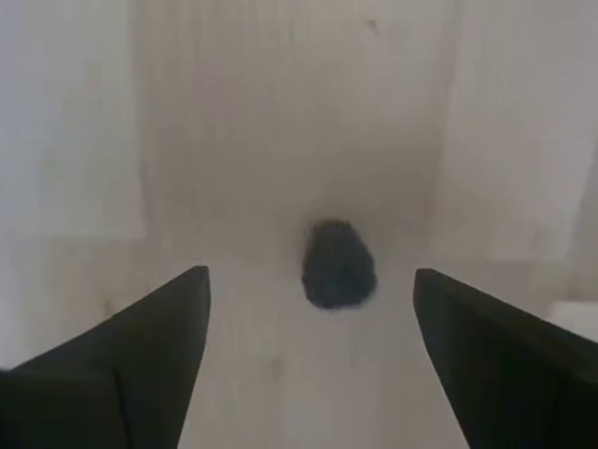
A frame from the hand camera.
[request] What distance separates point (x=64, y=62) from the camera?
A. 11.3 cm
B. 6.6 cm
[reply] A. 11.3 cm
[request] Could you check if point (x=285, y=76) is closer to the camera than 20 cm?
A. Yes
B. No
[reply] A. Yes
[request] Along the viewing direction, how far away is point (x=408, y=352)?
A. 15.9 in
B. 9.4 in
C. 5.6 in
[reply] C. 5.6 in
